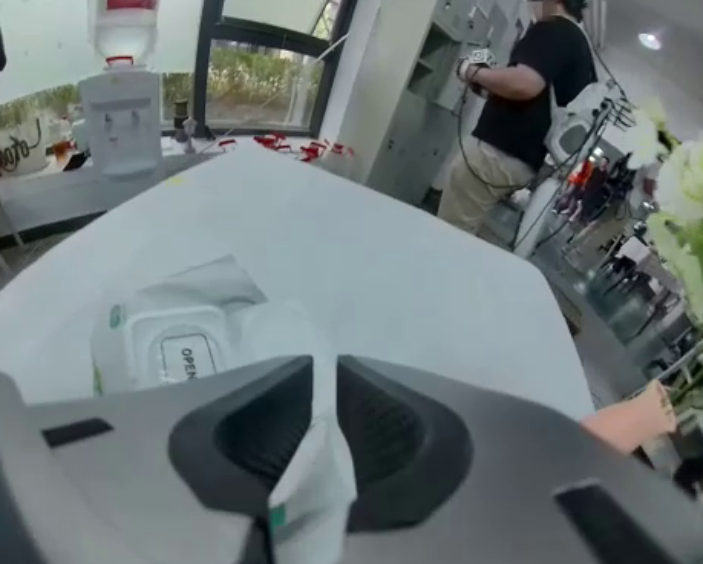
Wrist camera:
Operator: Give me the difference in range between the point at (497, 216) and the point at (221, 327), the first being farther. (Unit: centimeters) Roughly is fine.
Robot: 217 cm
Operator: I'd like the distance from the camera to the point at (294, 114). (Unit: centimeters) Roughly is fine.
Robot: 151 cm
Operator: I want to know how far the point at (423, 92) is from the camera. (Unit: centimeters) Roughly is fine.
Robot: 108 cm
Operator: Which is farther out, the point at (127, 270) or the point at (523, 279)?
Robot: the point at (523, 279)
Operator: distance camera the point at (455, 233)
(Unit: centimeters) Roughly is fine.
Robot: 44 cm
